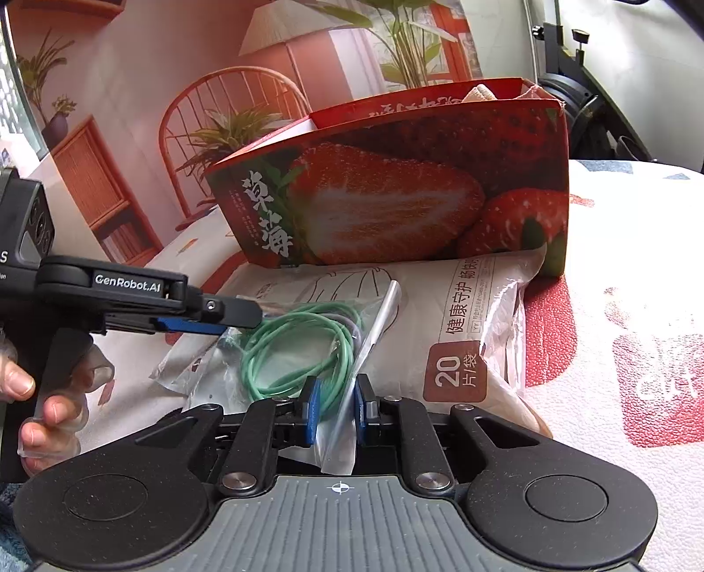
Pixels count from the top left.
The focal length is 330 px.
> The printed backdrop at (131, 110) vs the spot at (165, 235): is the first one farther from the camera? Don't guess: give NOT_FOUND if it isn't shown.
no
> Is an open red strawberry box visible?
yes
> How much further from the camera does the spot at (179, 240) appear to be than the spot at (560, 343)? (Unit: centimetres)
With the spot at (560, 343) set to zero depth, the spot at (179, 240) sits at 42.0cm.
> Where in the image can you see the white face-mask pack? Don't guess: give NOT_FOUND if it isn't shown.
(453, 299)
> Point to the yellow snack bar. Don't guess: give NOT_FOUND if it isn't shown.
NOT_FOUND
